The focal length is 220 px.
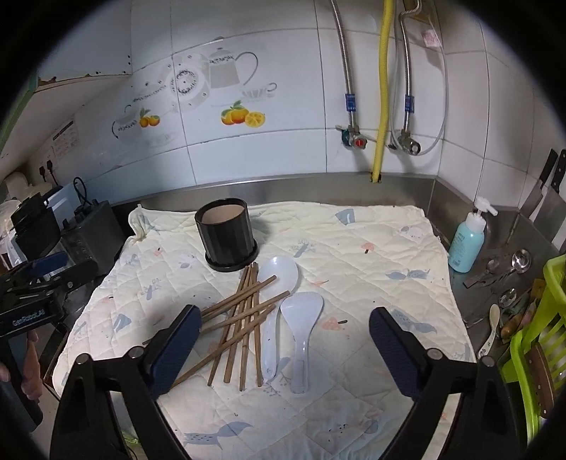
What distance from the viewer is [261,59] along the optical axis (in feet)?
1.104

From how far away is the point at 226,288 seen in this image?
0.383 m

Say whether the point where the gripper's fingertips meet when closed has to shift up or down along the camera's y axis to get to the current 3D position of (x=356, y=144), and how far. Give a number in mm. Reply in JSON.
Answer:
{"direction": "up", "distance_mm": 235}

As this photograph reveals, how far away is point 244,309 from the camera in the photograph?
34.3 centimetres

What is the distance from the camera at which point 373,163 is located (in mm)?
478

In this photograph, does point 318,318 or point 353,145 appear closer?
point 318,318

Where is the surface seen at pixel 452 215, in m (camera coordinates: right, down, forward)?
(0.411, -0.070, 0.408)

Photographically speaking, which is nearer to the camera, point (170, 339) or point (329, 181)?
point (170, 339)

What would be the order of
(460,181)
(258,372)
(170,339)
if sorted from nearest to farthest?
(170,339)
(258,372)
(460,181)

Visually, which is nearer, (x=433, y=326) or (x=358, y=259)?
(x=433, y=326)

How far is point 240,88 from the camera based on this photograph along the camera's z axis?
377mm

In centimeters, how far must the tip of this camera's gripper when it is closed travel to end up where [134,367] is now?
9.3

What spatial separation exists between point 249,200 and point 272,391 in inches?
16.40

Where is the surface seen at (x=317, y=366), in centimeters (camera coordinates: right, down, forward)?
(4.4, 16.2, 25.3)

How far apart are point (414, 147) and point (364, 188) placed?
6.46 inches

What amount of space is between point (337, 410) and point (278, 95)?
0.560 meters

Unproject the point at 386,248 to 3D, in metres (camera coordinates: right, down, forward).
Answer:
(0.214, 0.009, 0.421)

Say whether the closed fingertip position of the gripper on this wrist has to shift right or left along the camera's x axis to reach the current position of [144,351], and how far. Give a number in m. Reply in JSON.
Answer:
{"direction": "left", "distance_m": 0.056}

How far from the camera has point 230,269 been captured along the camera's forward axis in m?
0.413

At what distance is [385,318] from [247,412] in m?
0.227

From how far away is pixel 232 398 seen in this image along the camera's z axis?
221mm

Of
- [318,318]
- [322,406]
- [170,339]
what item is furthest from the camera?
[318,318]

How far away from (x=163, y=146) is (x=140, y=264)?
0.302 metres

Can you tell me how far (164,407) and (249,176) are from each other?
0.504 meters

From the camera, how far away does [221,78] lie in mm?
359

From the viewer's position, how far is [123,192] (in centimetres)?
52.0

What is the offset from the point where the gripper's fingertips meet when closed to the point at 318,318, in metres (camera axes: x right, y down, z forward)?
(0.052, 0.077, 0.187)
